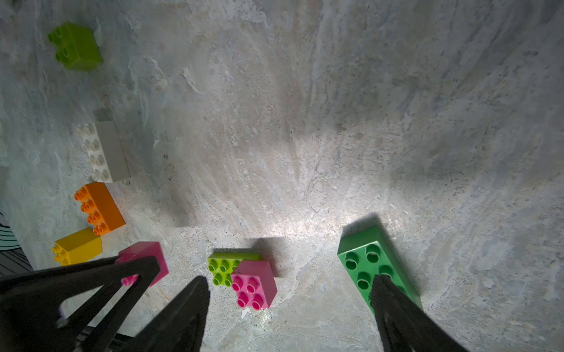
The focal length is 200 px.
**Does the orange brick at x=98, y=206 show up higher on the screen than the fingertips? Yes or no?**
Yes

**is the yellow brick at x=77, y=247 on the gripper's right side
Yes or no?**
No

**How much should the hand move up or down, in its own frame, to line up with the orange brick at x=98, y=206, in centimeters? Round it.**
Down: 6 centimeters

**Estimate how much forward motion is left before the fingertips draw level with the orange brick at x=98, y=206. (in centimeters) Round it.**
14 centimeters

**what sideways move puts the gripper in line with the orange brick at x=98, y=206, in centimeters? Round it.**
Left: 24 centimeters

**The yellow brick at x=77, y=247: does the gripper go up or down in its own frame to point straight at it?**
Down

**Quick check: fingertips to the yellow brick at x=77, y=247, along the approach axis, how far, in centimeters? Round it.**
14 centimeters

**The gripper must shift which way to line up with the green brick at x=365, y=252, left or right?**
Right

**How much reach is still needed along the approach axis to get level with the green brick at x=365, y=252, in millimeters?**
38 millimeters

